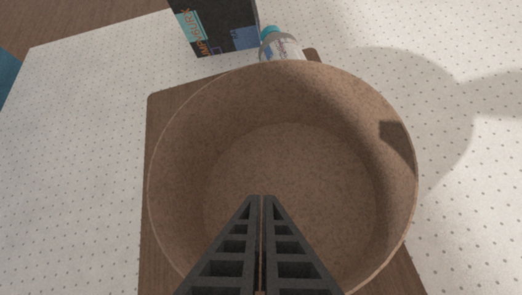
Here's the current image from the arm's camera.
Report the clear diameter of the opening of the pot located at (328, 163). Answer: 18.6 centimetres
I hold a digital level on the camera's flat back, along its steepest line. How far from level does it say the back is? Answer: 29 deg
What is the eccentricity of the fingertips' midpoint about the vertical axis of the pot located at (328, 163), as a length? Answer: 5.0 centimetres
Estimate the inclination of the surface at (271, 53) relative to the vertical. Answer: 61 deg
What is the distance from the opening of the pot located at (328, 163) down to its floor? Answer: 9.8 centimetres
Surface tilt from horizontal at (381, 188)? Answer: 88 deg
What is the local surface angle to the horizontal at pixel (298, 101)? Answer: 89 deg
